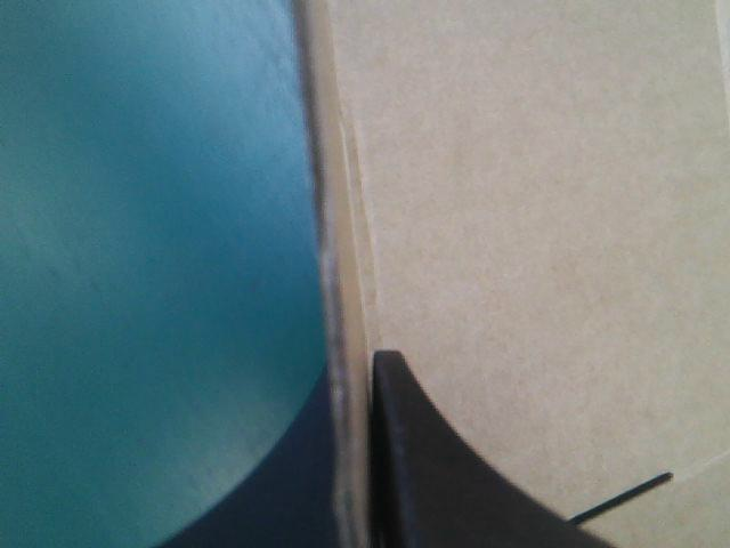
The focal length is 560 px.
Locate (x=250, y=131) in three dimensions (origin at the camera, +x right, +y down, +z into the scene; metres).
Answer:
(-0.054, -0.056, 0.277)

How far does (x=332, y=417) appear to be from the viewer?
0.293 feet

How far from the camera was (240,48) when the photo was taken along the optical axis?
0.277m

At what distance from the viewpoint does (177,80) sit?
27.9 centimetres

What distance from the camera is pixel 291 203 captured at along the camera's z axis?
27.5 cm

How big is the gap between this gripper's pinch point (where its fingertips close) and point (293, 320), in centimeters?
15.8

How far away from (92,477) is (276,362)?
0.350 feet

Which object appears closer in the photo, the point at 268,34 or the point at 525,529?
the point at 525,529

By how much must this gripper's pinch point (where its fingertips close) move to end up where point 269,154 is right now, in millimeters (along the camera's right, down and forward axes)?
(-46, -76, 156)

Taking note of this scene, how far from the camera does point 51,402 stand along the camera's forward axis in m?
0.281

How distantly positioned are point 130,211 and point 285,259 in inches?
3.17

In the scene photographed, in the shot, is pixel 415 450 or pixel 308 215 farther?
pixel 308 215

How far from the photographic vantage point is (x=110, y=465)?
27.9 centimetres

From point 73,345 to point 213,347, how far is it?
0.230 ft

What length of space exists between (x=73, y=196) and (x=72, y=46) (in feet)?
0.244

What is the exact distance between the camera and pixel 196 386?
0.277 metres

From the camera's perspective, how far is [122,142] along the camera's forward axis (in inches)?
11.03

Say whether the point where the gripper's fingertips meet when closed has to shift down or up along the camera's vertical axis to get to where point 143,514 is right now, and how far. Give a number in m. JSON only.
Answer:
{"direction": "down", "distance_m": 0.099}

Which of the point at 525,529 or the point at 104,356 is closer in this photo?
the point at 525,529

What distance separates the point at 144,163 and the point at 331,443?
0.765 feet

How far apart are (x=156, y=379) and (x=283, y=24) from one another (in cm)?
18.4

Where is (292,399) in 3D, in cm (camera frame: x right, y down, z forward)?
(-3.3, 7.4, 27.3)

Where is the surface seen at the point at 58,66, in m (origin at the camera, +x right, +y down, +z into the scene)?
(-0.149, -0.089, 0.282)

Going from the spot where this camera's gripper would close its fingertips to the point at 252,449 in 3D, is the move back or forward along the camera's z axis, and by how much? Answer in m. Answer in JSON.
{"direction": "forward", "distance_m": 0.154}

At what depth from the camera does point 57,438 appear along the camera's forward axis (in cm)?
28.0
